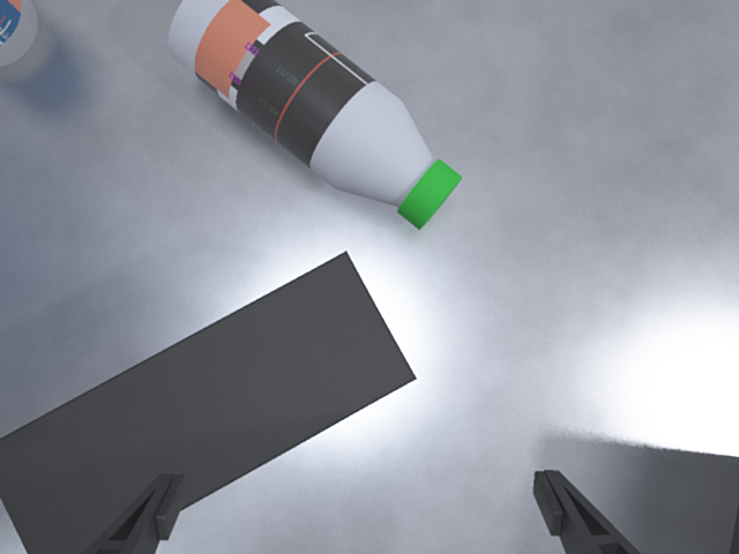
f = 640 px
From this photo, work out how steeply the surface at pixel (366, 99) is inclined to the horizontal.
23°.

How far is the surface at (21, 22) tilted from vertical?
1°.

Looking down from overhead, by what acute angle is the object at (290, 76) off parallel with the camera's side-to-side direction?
39°.

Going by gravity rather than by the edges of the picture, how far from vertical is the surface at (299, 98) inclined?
70°.

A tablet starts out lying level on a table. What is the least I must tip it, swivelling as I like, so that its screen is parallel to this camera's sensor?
6°.

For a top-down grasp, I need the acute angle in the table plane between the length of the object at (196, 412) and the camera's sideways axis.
29°.

